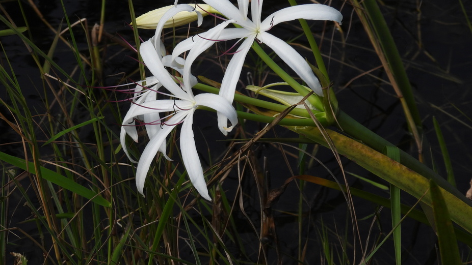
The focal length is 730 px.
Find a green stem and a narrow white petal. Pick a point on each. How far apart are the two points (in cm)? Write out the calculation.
Green stem: pixel (261, 103), depth ~ 55.9 cm
Narrow white petal: pixel (233, 79), depth ~ 52.5 cm
Offset in the image plane ~ 2.9 cm
Depth offset = 55.9 - 52.5 = 3.4 cm
Total distance = sqrt(offset in the image plane**2 + depth offset**2) = sqrt(2.9**2 + 3.4**2) = 4.5 cm
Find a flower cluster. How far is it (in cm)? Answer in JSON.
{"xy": [225, 31], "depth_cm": 54.2}
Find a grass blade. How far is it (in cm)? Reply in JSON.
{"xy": [43, 172], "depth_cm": 60.7}
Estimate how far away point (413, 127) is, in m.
0.828
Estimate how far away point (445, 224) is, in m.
0.483
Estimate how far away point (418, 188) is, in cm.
56.0
